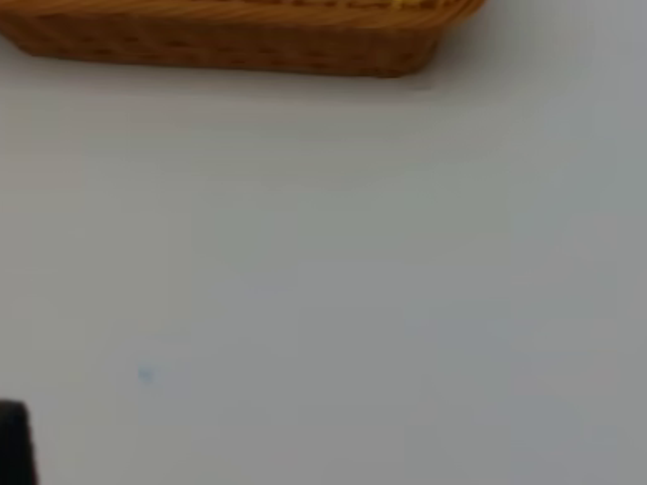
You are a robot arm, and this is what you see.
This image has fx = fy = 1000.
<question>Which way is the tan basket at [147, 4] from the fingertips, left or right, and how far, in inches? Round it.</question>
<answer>5 to the left</answer>
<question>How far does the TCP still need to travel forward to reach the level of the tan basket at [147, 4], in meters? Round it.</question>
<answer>0.39</answer>
